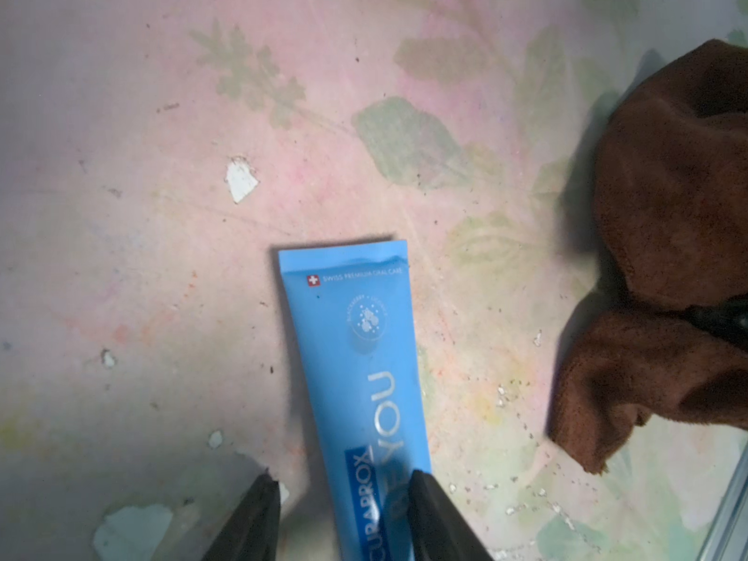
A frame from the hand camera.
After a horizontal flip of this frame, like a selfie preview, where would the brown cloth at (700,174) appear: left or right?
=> left
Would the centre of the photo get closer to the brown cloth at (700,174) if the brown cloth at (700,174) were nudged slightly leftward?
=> yes
